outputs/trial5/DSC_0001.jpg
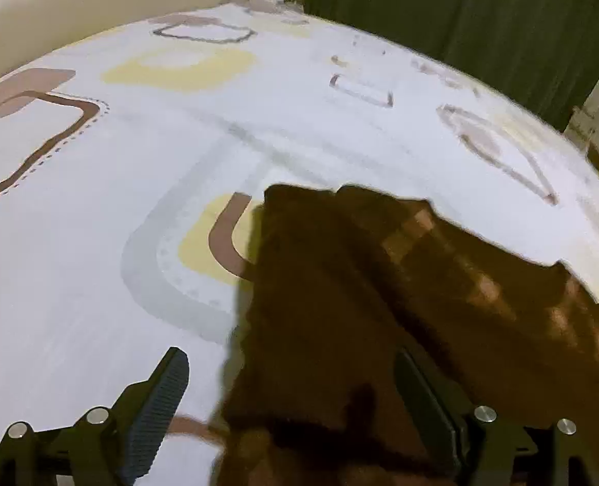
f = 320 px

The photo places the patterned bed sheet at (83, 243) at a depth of 16 cm.
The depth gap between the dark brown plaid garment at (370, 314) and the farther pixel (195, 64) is 25 cm.
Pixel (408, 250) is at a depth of 21 cm.
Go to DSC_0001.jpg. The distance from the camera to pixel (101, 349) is 13 cm.
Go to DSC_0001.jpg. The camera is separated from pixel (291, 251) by 18 cm.
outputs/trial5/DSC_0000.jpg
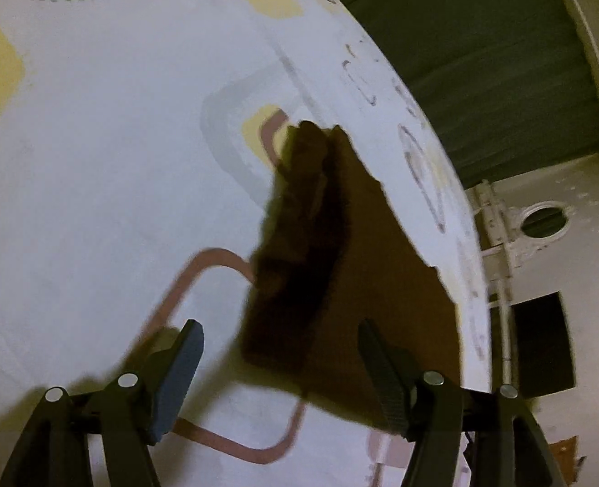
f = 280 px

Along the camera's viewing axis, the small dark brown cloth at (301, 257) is 16 cm out.
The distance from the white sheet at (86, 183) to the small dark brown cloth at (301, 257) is 12 cm.
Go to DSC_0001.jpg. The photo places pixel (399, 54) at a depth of 93 cm.
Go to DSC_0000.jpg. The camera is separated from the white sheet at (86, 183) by 10 cm.
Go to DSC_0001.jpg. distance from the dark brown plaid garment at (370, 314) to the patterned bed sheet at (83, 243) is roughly 18 cm
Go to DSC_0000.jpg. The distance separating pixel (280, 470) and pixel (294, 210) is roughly 17 cm.
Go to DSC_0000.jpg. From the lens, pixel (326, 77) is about 36 cm away.
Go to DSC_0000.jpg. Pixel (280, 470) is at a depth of 12 cm.
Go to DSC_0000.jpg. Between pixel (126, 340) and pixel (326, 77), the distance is 41 cm.
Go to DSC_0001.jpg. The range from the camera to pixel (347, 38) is 89 cm.
